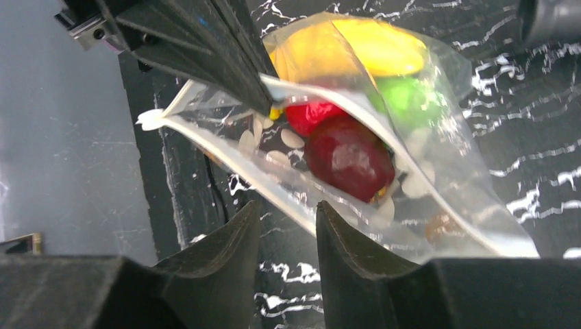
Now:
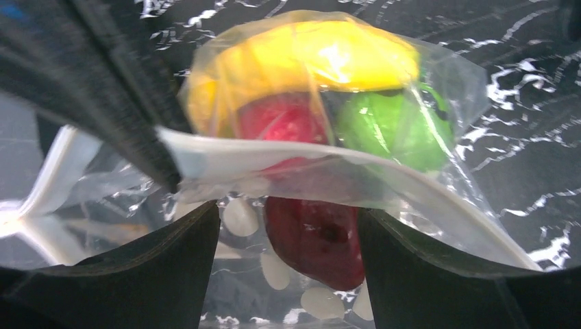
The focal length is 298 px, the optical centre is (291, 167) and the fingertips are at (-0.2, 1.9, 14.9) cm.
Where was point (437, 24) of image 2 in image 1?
[431, 33]
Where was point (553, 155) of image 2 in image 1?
[524, 128]
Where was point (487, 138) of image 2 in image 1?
[473, 117]
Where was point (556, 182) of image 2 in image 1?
[529, 148]
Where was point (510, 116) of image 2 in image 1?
[490, 99]
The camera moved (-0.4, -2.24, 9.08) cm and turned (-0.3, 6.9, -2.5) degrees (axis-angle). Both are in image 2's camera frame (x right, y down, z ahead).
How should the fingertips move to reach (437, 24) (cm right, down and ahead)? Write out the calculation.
Match in image 1: (431, 33)
Lens distortion: small
Corrected for the turn = (431, 33) rotated by (0.3, -6.9, 2.5) degrees = (395, 43)
Disparity in x = 395 − 437 = -42 px
Pixels from centre = 395 − 291 = 104 px
Depth = (focal length × move right − pixels from centre × move ahead) / disparity = (298 × (-0.4) − 104 × 9.08) / (-42) = (-119.2 − 944.32) / (-42) = -1063.52 / (-42) = 25.3 cm
Right of the camera ≈ 12.5 cm
Down from the camera ≈ -12.3 cm
Offset = (right, down, depth) − fingertips = (12.5, -12.3, 25.3) − (-0.2, 1.9, 14.9) = (12.7, -14.2, 10.4) cm
Between the fingers? no
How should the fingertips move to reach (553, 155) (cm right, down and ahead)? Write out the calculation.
Match in image 1: (524, 128)
Lens distortion: small
Corrected for the turn = (524, 128) rotated by (0.3, -6.9, 2.5) degrees = (472, 138)
Disparity in x = 472 − 553 = -81 px
Pixels from centre = 472 − 291 = 181 px
Depth = (focal length × move right − pixels from centre × move ahead) / disparity = (298 × (-0.4) − 181 × 9.08) / (-81) = (-119.2 − 1643.48) / (-81) = -1762.68 / (-81) = 21.8 cm
Right of the camera ≈ 19.5 cm
Down from the camera ≈ -0.9 cm
Offset = (right, down, depth) − fingertips = (19.5, -0.9, 21.8) − (-0.2, 1.9, 14.9) = (19.7, -2.8, 6.9) cm
Between the fingers? no
